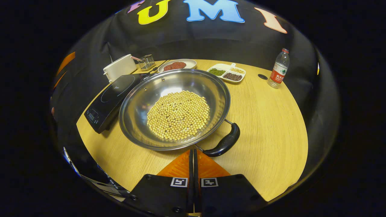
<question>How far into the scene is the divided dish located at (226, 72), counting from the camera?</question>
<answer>Roughly 38.5 centimeters.</answer>
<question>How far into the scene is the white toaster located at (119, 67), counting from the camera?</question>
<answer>Roughly 43.0 centimeters.</answer>
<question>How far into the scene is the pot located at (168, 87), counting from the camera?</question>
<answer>Roughly 30.3 centimeters.</answer>
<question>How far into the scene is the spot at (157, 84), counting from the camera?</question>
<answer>Roughly 29.1 centimeters.</answer>
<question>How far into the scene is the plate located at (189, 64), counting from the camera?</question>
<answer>Roughly 49.1 centimeters.</answer>
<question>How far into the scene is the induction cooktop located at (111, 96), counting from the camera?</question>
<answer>Roughly 28.7 centimeters.</answer>
